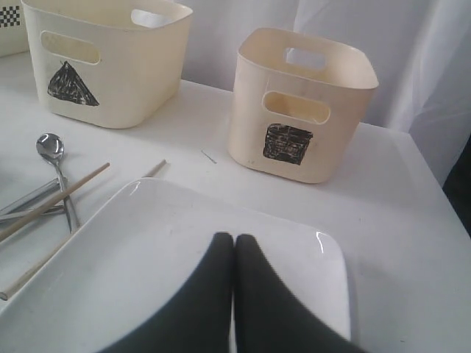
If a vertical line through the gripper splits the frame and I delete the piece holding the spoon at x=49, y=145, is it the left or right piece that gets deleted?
Left.
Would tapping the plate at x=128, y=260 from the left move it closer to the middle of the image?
Yes.
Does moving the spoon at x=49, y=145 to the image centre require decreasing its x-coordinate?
No.
